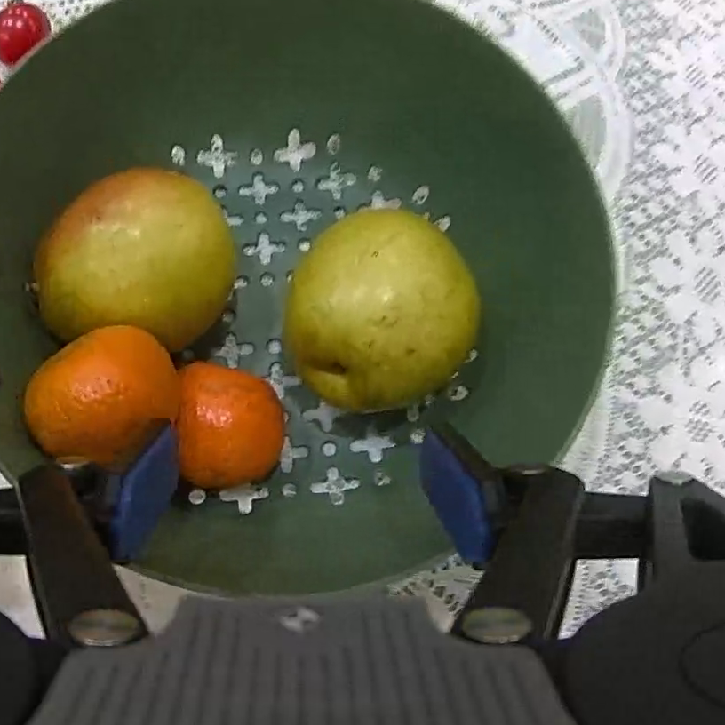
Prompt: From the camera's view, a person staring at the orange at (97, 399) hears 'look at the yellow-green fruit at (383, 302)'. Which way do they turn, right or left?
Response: right

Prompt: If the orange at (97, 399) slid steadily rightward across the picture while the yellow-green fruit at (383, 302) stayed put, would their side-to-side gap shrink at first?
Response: yes

